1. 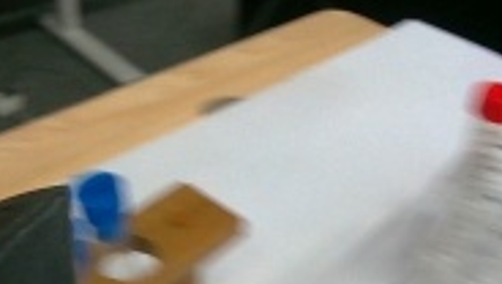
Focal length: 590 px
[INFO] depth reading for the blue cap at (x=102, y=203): 18.7 centimetres
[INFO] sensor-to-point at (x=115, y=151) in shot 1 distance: 43.8 centimetres
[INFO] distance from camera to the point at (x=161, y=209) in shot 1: 23.7 centimetres
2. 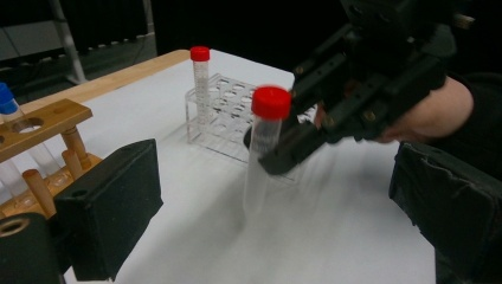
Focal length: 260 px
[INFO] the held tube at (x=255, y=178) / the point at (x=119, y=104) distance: 33.3 centimetres
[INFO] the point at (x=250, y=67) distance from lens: 57.9 centimetres
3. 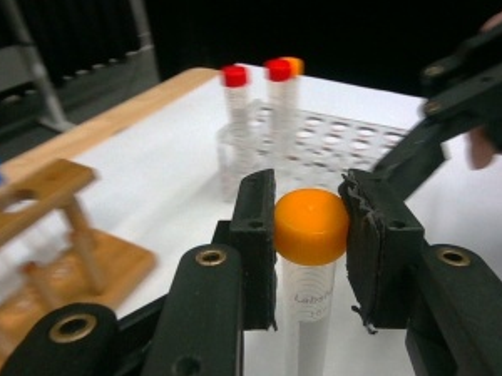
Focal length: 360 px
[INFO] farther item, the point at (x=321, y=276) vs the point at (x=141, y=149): The point at (x=141, y=149)
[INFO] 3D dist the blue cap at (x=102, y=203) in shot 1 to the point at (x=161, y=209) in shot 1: 5.2 centimetres
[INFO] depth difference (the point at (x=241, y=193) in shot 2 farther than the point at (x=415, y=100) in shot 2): 13.9 centimetres
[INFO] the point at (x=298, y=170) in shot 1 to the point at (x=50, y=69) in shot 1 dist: 143.6 centimetres
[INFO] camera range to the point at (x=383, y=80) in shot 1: 51.6 centimetres
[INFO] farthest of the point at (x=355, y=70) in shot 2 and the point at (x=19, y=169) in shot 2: The point at (x=19, y=169) in shot 2
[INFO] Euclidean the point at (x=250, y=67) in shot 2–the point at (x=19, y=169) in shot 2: 43.9 centimetres
